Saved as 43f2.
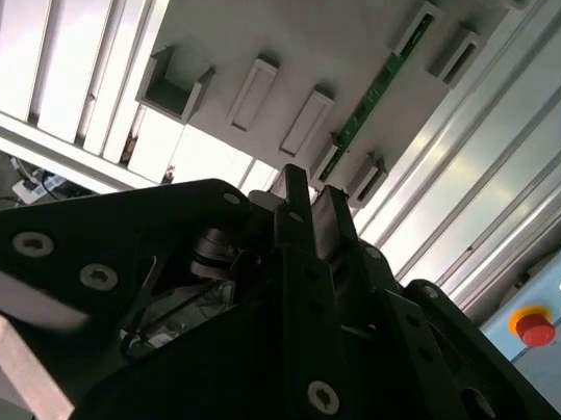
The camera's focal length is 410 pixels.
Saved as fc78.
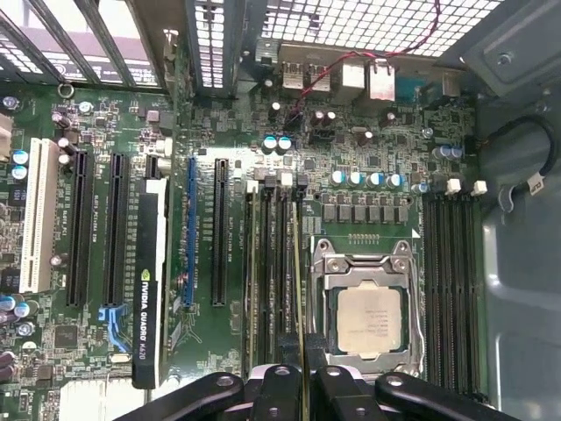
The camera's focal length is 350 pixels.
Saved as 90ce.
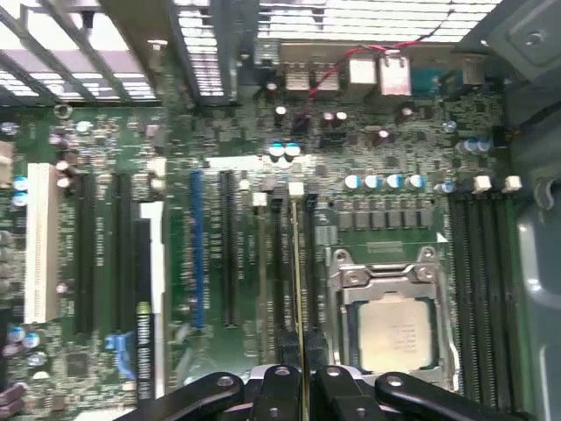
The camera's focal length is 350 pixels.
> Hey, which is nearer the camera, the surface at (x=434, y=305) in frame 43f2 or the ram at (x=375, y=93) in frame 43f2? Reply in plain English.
The surface at (x=434, y=305) in frame 43f2 is closer to the camera.
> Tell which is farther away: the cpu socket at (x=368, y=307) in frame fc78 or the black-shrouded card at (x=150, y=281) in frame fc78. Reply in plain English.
The cpu socket is further away.
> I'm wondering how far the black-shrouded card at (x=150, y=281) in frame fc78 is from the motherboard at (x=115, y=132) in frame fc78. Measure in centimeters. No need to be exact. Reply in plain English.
Just about 12 centimetres.
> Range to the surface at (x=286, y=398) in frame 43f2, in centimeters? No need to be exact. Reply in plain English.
Depth: 6 centimetres.
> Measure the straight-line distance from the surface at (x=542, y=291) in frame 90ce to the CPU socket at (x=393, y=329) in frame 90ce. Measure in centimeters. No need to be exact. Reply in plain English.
Around 10 centimetres.
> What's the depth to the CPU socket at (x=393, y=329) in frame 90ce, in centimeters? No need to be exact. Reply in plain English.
That's 20 centimetres.
